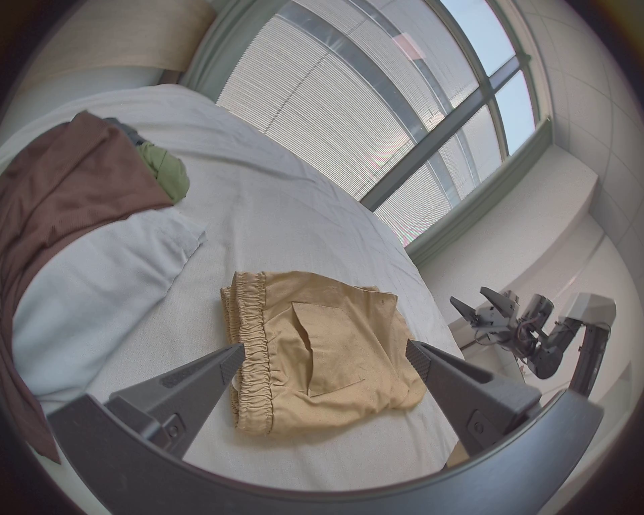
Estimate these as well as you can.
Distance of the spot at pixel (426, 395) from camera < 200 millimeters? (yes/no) No.
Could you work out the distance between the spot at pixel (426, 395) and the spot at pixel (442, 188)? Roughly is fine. ~1689 millimeters
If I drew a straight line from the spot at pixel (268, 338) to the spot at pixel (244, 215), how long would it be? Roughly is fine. Straight line: 240 millimeters.
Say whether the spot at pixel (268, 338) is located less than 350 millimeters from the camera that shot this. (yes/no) Yes.
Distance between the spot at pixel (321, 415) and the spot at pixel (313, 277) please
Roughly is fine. It's about 179 millimeters.
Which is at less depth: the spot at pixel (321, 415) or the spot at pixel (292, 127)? The nearer one is the spot at pixel (321, 415).
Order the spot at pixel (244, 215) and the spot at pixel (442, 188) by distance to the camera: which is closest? It looks like the spot at pixel (244, 215) is nearer.
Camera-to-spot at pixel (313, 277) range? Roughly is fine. Roughly 260 millimeters from the viewpoint.
